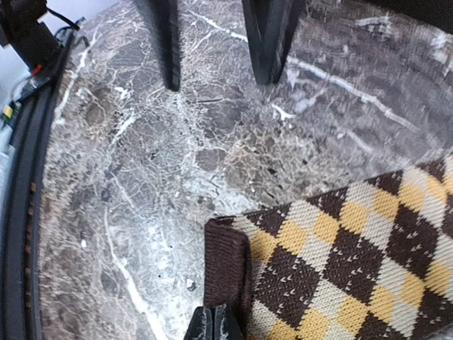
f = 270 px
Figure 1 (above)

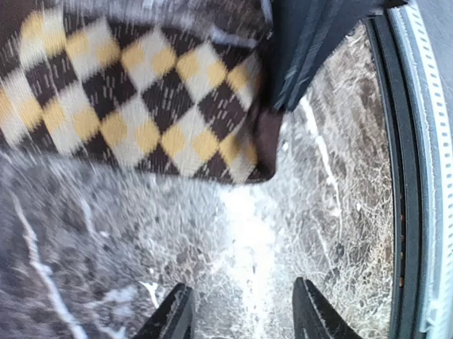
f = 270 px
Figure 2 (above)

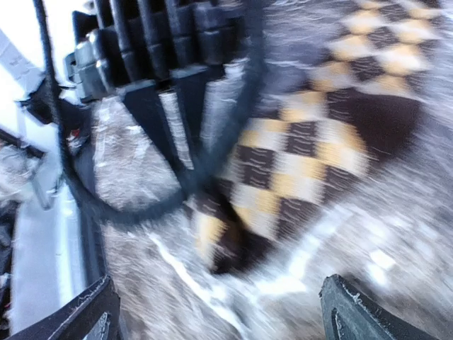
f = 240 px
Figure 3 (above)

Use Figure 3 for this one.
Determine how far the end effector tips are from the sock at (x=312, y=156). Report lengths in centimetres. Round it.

~9 cm

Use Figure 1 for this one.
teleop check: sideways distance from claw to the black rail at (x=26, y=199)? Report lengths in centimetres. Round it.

15 cm left

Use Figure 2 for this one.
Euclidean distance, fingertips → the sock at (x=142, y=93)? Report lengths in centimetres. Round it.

~10 cm

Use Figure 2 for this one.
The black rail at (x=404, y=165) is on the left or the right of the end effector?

right

